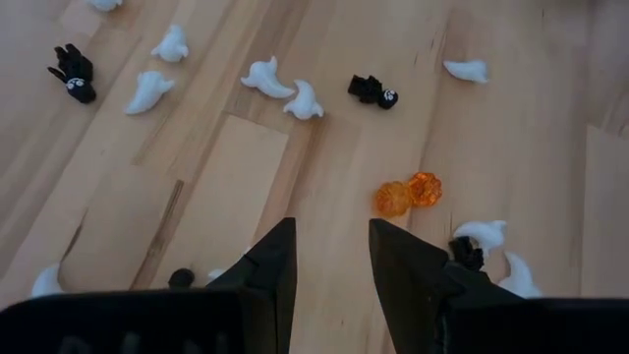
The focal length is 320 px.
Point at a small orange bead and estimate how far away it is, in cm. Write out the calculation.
Location: (391, 198)
Endpoints: (373, 199), (411, 199)
Size in the image = 411 - 373 = 38 px
True size ~ 2.4 cm
Distance from the camera = focal length * true size / size in the image = 320 * 2.4 / 38 = 20.2 cm
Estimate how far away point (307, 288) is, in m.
0.19
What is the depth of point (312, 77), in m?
0.22
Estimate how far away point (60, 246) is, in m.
0.17
